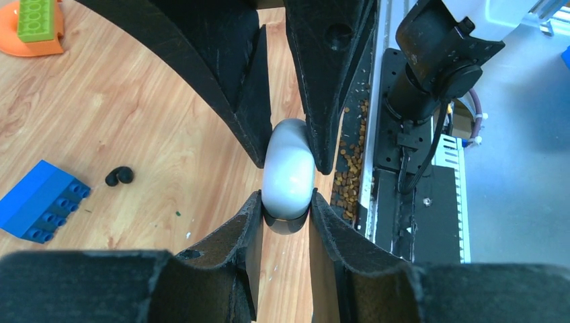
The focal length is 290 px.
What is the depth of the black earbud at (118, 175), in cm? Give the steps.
Real size ≈ 2.7 cm
Opposite edges: (106, 178), (133, 173)
Apparent size = √((133 - 106)² + (178 - 173)²) = 27 px
Distance from the camera = focal length × real size / apparent size = 290 × 2.7 / 27 = 29.0 cm
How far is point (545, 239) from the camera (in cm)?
33.8
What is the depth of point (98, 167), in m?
0.309
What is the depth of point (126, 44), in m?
0.382
